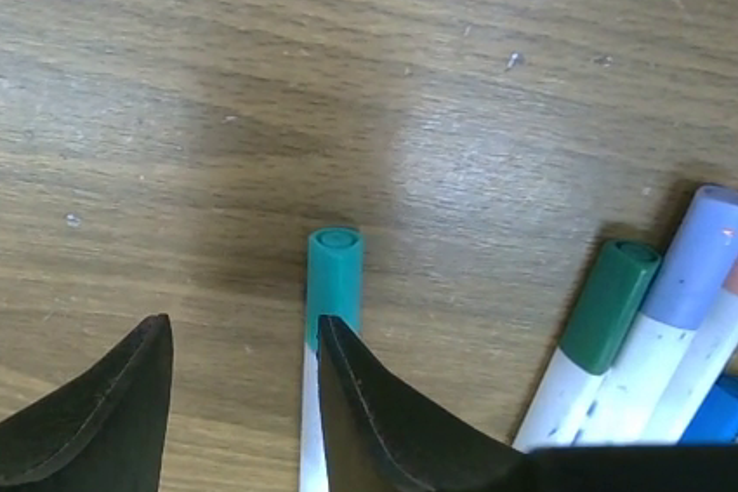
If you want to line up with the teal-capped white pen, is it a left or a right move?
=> Right.
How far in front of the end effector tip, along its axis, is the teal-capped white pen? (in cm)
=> Approximately 1.7 centimeters.
